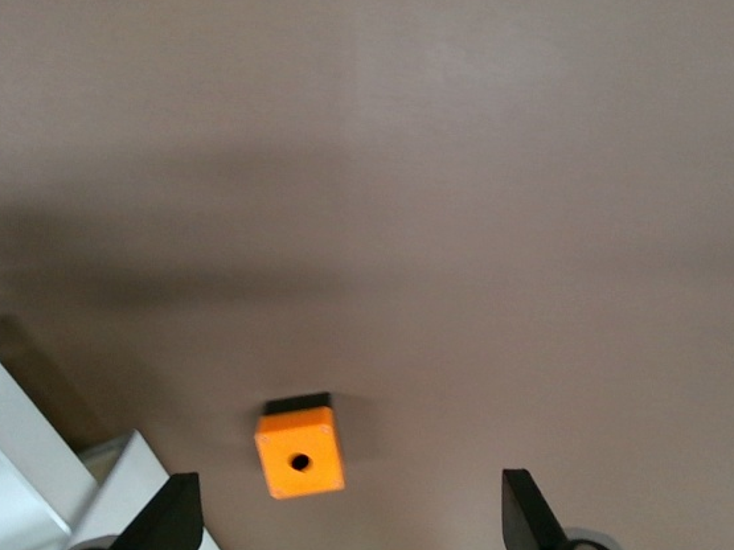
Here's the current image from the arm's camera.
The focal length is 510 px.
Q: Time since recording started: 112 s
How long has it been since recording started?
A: It has been 112 seconds since recording started.
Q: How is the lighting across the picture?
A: The lighting is soft and uneven, with a blurry dark shadow on the left side.
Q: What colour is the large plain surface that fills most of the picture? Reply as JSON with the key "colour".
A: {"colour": "brown"}
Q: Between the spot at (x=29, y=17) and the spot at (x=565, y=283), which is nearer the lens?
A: The spot at (x=29, y=17).
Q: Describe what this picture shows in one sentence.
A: A small orange block with a dark hole and a black side sits on a plain brownish surface, with white panels at the lower left and two dark gripper fingers at the bottom edge.
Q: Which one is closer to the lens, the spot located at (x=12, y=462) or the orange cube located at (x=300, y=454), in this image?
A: The spot located at (x=12, y=462).
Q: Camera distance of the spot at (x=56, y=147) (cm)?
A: 46.1 cm.
